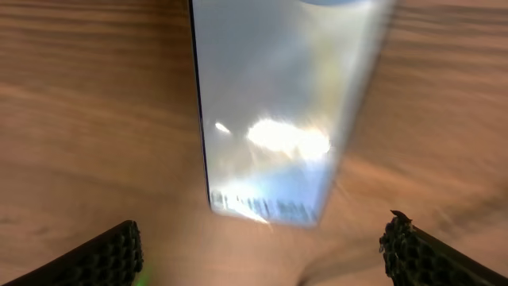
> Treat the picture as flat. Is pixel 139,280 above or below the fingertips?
Below.
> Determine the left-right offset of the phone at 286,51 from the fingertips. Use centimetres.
Right by 1.5 centimetres.
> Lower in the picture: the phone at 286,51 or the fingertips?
The fingertips.
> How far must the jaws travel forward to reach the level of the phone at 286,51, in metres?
0.052 metres.
